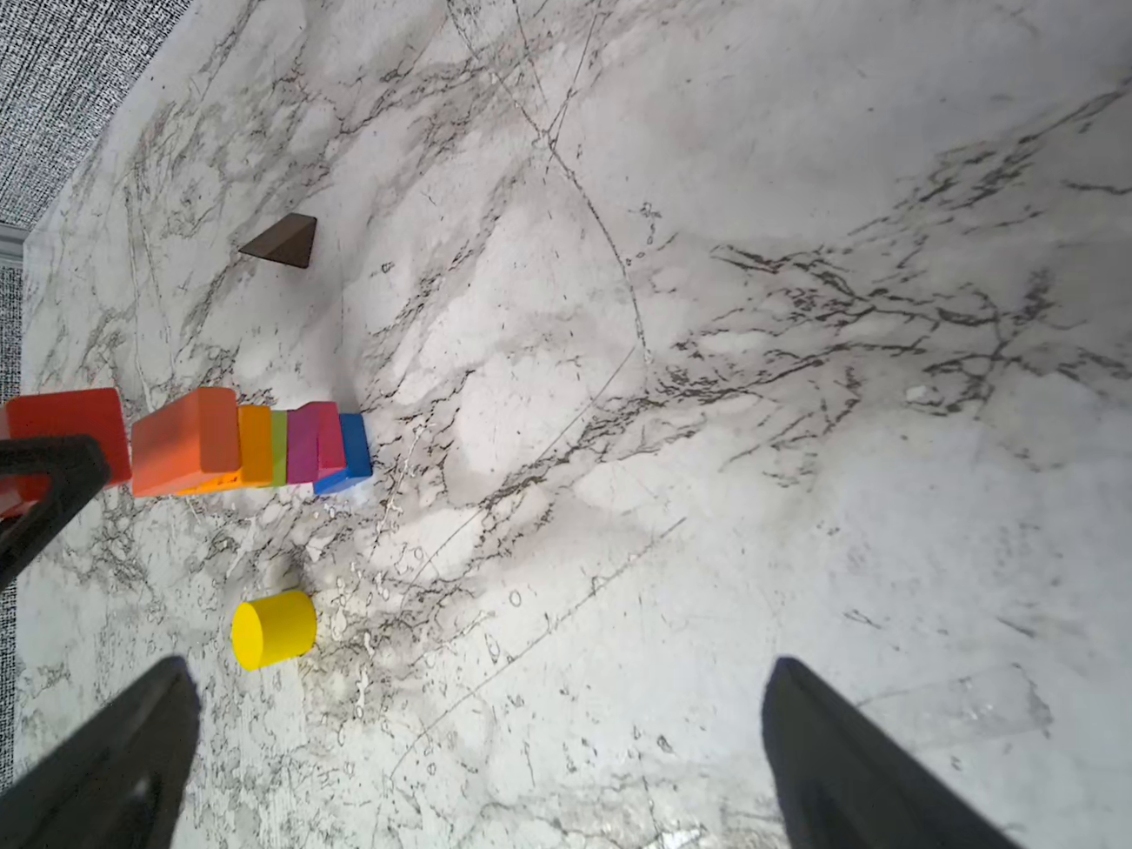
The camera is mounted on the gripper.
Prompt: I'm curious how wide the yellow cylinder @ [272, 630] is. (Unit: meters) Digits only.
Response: 0.042

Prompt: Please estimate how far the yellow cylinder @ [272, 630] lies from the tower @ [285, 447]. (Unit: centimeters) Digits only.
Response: 9.7

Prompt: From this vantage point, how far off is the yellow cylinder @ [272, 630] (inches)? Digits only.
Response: 11.1

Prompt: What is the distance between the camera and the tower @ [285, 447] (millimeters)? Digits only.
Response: 247

